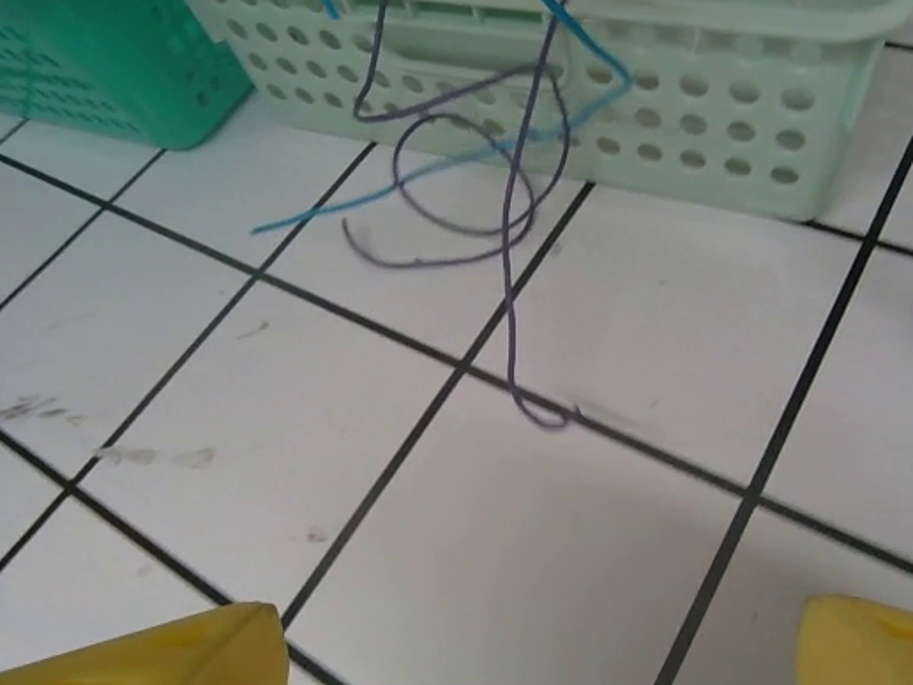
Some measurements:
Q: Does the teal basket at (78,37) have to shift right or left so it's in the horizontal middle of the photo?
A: Right
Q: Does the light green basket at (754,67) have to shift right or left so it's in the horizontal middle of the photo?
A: Left
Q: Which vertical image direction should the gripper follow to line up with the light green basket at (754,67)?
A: Up
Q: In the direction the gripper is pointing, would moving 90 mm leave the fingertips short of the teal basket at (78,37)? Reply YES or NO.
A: YES
